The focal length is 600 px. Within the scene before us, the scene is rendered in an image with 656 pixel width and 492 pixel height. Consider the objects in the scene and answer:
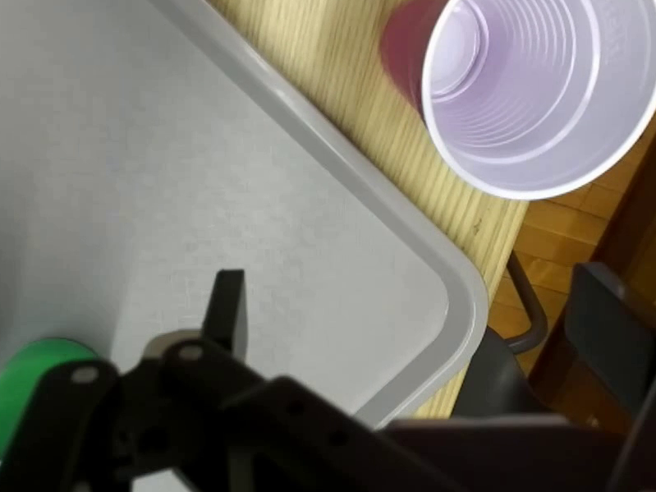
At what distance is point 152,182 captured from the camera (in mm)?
316

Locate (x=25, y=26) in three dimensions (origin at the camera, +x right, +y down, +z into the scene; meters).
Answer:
(-0.144, -0.104, 0.275)

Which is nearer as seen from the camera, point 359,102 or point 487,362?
point 359,102

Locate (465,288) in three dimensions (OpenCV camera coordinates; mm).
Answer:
(82, 25, 367)

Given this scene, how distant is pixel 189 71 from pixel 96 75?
0.045m

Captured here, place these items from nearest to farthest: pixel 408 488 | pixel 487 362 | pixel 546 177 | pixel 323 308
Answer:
pixel 408 488 → pixel 546 177 → pixel 323 308 → pixel 487 362

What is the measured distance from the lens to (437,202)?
0.357 m

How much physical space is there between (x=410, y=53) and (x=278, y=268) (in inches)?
6.25

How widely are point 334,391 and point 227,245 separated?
0.125 meters

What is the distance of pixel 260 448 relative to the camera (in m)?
0.090

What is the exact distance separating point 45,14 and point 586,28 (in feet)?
0.789

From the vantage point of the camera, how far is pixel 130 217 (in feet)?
1.054

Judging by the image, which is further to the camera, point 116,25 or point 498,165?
point 116,25

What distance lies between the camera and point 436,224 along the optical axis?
36.2 cm

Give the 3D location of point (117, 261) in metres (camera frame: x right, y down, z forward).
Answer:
(-0.117, 0.009, 0.330)

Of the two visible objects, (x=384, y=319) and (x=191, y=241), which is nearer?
(x=191, y=241)

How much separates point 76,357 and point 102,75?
0.509 feet

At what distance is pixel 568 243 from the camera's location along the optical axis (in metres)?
1.253

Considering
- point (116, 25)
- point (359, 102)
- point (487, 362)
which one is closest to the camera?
point (116, 25)

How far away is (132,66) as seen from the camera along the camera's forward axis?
29.2 centimetres

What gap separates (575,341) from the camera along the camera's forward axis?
0.163 metres

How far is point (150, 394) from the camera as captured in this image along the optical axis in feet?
0.366

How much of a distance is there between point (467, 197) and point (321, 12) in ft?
0.447
